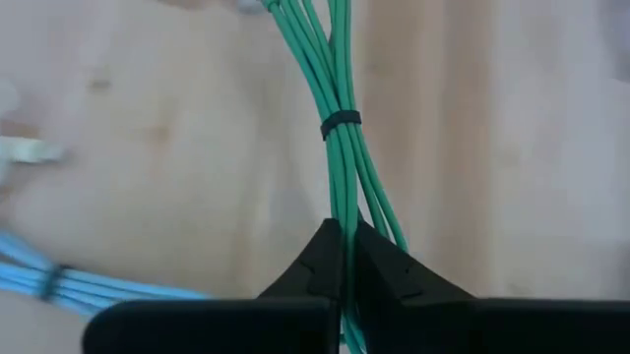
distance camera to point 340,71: 10.6 centimeters
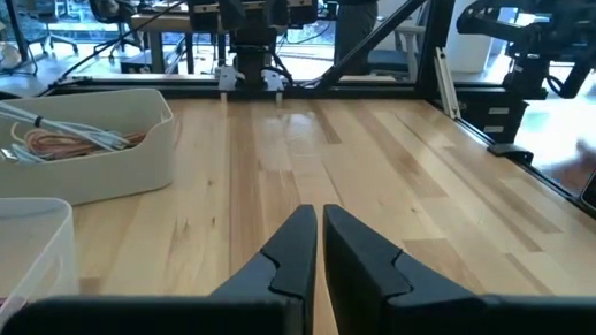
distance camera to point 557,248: 37.0 centimeters
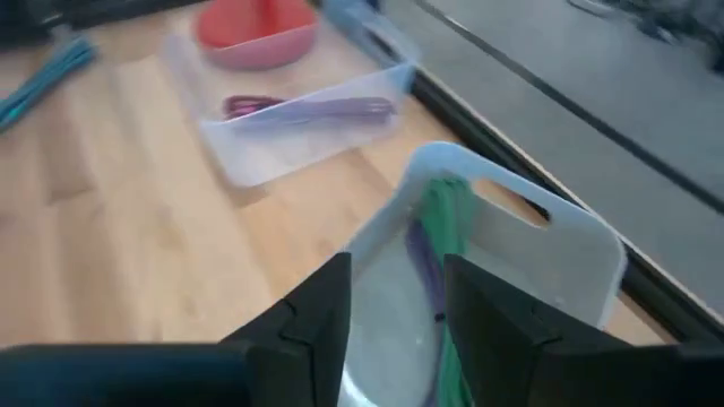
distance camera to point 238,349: 3.5 centimeters
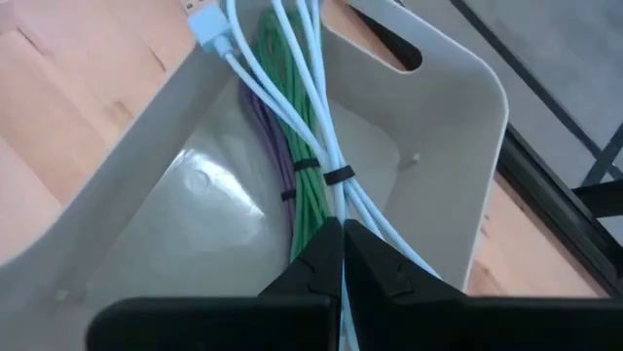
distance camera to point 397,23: 16.2 centimeters
